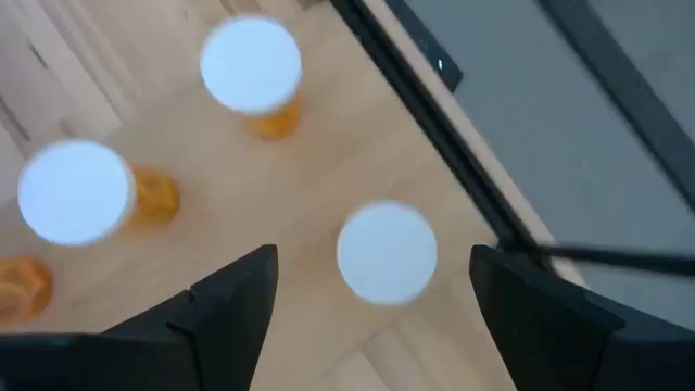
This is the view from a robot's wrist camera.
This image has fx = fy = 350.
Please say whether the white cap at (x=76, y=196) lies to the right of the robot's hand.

No.

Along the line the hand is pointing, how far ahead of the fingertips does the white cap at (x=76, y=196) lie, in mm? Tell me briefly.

Close to 47 millimeters.

